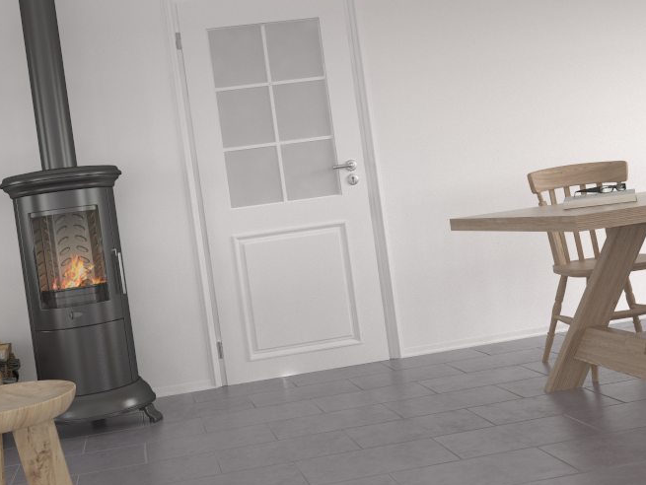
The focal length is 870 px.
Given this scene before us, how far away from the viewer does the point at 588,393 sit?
3.53m

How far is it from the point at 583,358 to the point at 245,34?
2.34 meters

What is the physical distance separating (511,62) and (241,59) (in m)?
1.48

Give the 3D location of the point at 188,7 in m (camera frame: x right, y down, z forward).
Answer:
(-0.69, -1.22, 4.46)

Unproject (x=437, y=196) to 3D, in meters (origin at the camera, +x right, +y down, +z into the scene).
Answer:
(0.61, -0.25, 4.77)

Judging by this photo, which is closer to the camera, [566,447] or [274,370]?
[566,447]

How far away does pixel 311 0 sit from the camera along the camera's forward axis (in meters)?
4.60

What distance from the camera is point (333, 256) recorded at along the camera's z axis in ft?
15.2

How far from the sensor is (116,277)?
3.92 metres

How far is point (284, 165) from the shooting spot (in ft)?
15.1

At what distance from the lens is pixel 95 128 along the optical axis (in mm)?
4363

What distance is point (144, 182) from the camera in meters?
4.42

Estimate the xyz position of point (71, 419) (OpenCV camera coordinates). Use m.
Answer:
(-1.09, 0.77, 3.74)

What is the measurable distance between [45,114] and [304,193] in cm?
142

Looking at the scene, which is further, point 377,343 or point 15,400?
point 377,343

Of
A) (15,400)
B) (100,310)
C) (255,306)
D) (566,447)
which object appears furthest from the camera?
(255,306)

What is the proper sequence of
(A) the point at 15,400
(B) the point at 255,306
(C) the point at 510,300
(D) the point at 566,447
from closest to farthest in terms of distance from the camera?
(A) the point at 15,400 < (D) the point at 566,447 < (B) the point at 255,306 < (C) the point at 510,300

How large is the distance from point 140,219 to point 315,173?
95 cm

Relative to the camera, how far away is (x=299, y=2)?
4.59 meters

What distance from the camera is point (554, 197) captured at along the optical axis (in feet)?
13.6

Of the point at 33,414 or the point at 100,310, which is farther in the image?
the point at 100,310

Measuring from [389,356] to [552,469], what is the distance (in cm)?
207

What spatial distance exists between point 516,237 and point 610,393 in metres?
1.51
